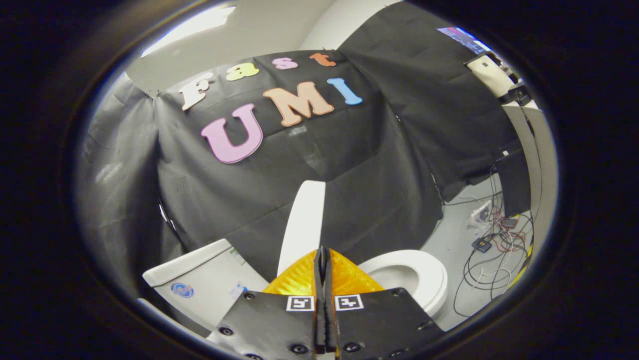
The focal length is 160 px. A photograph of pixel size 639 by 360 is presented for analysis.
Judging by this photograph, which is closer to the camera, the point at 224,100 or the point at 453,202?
the point at 224,100

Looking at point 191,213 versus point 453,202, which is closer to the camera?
point 191,213

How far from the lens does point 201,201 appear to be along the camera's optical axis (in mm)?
564

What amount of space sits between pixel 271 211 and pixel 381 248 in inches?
22.56

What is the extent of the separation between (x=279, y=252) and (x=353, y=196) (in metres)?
0.443

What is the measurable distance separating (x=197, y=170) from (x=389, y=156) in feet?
3.347

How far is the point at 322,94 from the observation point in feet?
2.710

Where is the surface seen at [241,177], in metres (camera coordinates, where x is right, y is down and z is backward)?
(-0.353, -0.044, -0.643)

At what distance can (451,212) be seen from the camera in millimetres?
868

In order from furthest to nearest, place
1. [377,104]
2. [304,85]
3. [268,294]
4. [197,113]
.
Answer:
[377,104], [304,85], [197,113], [268,294]

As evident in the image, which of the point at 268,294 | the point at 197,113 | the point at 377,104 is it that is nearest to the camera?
the point at 268,294

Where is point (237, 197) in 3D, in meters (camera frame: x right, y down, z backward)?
(-0.359, 0.054, -0.621)

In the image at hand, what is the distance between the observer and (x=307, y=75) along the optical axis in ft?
2.720

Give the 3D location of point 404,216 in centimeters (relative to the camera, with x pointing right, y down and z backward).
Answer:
(45.6, 19.0, -82.5)

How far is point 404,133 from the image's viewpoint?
0.967 metres

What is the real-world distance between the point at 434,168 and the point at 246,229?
1.241 m

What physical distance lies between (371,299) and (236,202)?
0.675 meters

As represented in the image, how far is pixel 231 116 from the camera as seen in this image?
25.82 inches

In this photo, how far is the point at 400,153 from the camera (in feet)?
3.051

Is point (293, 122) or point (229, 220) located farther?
point (293, 122)

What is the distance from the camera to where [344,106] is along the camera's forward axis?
85.2cm

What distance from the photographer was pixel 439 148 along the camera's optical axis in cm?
92.3

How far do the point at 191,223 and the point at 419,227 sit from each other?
1185mm
